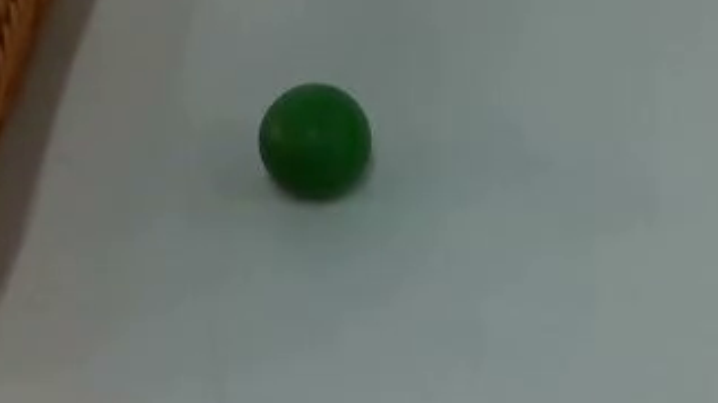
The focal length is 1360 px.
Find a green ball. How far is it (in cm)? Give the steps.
Position in the image: (316, 139)
Opposite edges: (315, 83), (315, 198)
Size in the image = 198 - 83 = 115 px
Actual size: about 4.5 cm
Distance from the camera = focal length * actual size / size in the image = 1360 * 4.5 / 115 = 53.2 cm
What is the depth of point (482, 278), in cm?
51.9
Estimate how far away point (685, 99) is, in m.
0.580
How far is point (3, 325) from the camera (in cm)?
51.3
